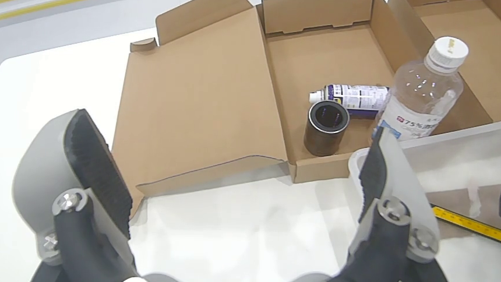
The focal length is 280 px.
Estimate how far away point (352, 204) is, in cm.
36.0
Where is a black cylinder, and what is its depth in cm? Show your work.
Position in the image: (327, 129)
Edges: (306, 125), (344, 132)
Apparent size = √((344 - 306)² + (132 - 125)²) = 39 px
True size ≈ 4.7 cm
Depth = focal length · true size / apparent size = 280 · 4.7 / 39 = 33.7 cm
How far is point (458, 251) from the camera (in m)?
0.31
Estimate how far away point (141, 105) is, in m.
0.48
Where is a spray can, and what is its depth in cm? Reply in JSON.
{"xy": [350, 98], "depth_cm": 39.9}
